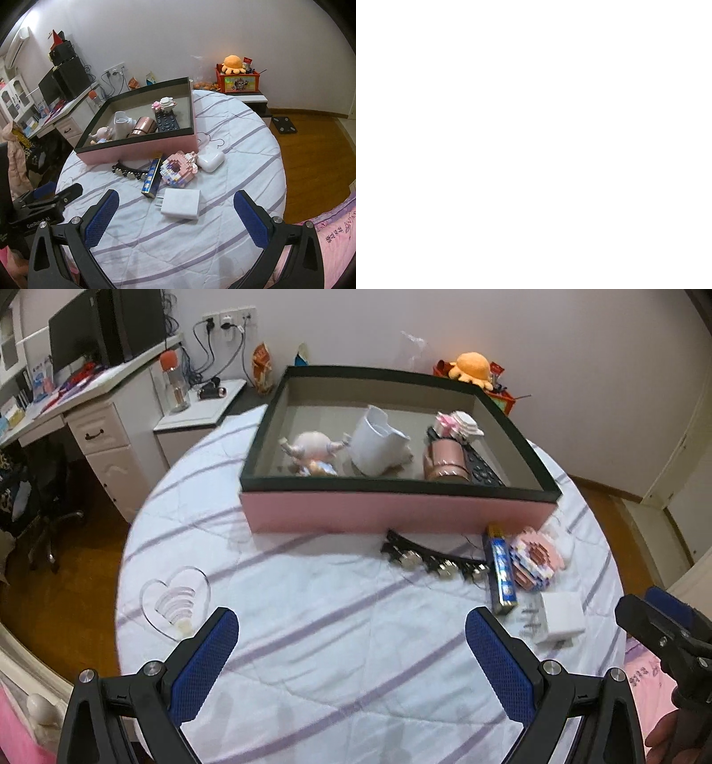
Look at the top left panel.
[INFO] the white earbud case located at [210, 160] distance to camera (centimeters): 20.7
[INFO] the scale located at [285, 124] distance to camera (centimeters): 107.0
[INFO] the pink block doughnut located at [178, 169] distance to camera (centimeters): 21.3
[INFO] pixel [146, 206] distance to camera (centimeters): 19.9
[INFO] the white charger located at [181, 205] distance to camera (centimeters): 16.9
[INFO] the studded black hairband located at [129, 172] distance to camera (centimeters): 23.8
